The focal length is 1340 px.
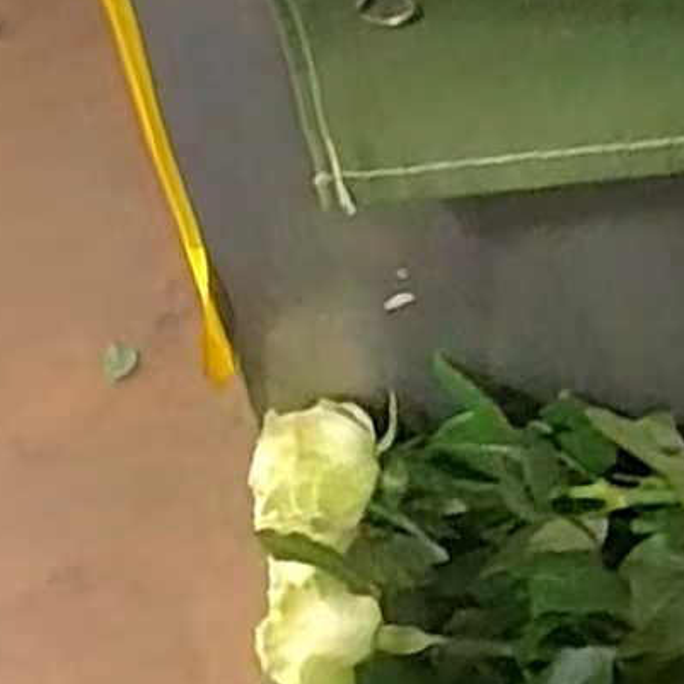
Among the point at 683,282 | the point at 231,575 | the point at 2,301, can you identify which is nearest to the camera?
the point at 683,282

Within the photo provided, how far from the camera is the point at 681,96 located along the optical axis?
36.5 centimetres

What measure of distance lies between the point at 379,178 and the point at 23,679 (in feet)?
3.634

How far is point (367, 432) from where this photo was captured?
0.550 m

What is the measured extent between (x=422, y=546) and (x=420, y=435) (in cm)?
4.8

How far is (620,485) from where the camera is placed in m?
0.559

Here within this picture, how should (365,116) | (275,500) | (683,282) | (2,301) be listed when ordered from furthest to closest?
(2,301)
(275,500)
(683,282)
(365,116)

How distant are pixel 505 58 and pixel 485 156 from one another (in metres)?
0.030

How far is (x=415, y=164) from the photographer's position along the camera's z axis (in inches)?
14.78

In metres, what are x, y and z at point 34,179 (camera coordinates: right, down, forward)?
(-0.364, -0.194, 1.633)

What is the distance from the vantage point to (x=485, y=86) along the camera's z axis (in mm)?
364

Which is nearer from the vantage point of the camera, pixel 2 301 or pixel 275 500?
pixel 275 500

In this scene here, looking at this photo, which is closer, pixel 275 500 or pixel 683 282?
pixel 683 282

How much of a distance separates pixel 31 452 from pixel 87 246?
30.9 cm

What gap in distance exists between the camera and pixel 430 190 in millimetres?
378

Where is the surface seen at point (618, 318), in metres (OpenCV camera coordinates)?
(0.103, -0.009, 0.494)

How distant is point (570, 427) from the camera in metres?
0.534

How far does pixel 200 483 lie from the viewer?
142.1cm

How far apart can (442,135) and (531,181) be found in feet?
0.093

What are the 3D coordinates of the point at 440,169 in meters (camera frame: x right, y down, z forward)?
(0.028, -0.048, 0.373)

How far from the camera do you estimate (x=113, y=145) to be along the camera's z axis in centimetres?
161.7

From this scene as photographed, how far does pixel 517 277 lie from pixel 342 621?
6.15 inches

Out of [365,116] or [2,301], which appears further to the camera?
[2,301]
